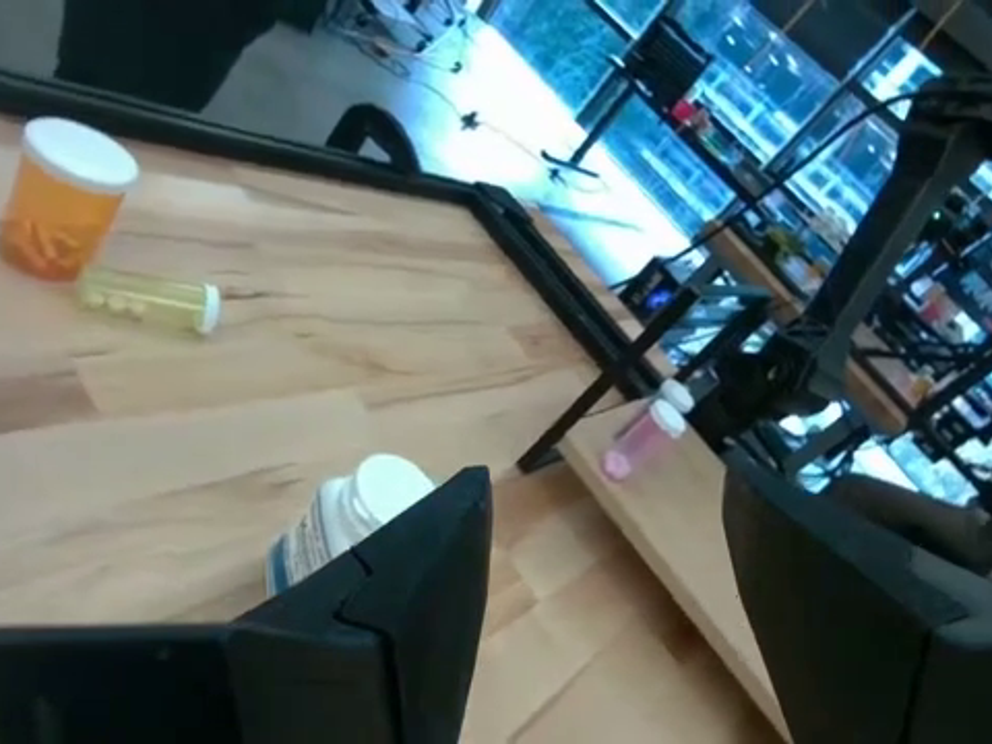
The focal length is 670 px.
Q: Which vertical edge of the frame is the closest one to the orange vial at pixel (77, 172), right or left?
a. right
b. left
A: b
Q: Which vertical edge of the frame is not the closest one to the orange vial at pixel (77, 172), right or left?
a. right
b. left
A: a
